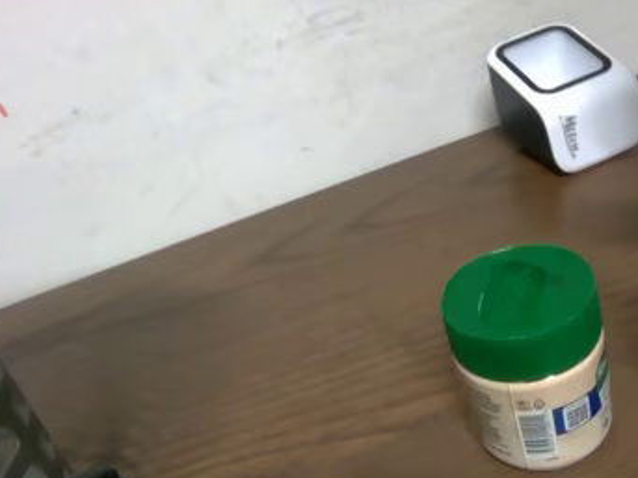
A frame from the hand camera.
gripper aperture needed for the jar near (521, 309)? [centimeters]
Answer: 6 cm
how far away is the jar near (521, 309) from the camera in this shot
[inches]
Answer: 10 in
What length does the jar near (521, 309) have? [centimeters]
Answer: 10 cm
